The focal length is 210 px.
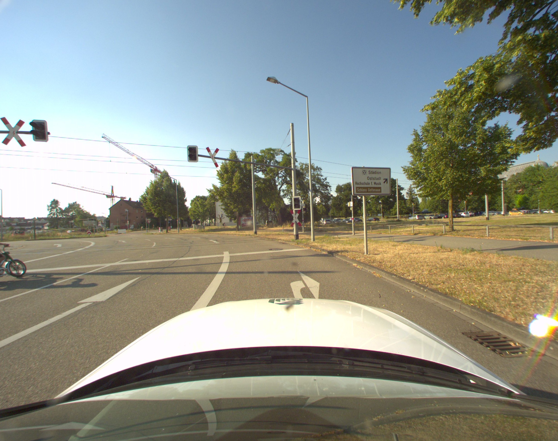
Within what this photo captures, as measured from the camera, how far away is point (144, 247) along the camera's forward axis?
1471cm

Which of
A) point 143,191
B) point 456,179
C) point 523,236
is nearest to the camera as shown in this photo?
point 523,236

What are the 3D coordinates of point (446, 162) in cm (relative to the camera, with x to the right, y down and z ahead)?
(1047, -358, 1337)

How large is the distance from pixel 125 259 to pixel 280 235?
14499 mm

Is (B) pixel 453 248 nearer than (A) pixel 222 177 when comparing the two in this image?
Yes

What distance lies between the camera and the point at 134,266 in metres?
7.69

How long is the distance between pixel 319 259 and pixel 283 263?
147 cm

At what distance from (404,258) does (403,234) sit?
404 inches

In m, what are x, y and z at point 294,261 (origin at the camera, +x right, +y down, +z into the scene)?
(0.43, 1.53, 7.75)

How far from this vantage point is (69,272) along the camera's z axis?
23.0 ft

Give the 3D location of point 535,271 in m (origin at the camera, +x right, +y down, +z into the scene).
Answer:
(6.13, 1.24, 5.06)

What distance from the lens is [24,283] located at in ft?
19.3

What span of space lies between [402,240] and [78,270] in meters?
15.1

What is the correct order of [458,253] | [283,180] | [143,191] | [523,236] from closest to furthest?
[458,253] → [523,236] → [283,180] → [143,191]

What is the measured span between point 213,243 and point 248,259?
8.62 m

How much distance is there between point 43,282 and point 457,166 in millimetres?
21695

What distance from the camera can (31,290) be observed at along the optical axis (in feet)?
16.9

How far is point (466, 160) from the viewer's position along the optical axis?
14.4m

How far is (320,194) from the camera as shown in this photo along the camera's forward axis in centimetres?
4230

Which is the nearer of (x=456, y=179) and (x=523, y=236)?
(x=523, y=236)

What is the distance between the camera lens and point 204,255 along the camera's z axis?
972 centimetres

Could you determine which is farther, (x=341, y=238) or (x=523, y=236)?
(x=341, y=238)

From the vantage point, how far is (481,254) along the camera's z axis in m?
7.14
